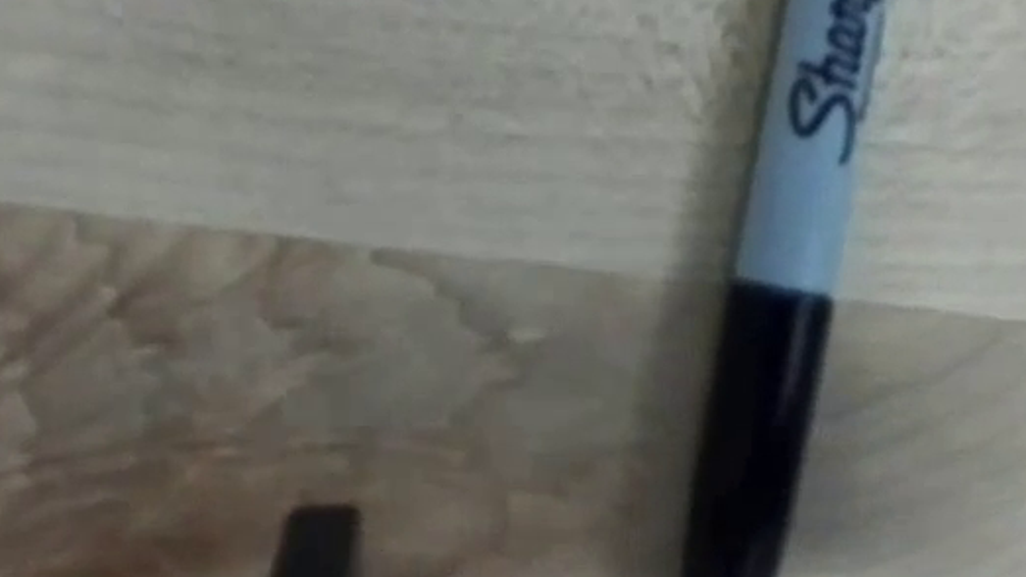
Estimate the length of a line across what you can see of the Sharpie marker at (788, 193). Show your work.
Actual span ≈ 1.2 cm
Opposite edges: (749, 186), (850, 204)
Apparent span = √((850 - 749)² + (204 - 186)²) = 103 px
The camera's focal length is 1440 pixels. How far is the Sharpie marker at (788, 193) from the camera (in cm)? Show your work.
Distance from the camera = focal length · actual span / apparent span = 1440 · 1.2 / 103 = 16.8 cm
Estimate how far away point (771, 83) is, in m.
0.17
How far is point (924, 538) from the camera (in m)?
0.19
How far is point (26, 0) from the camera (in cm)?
15.4
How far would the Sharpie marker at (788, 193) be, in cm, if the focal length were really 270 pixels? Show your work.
Distance from the camera = focal length · actual span / apparent span = 270 · 1.2 / 103 = 3.1 cm
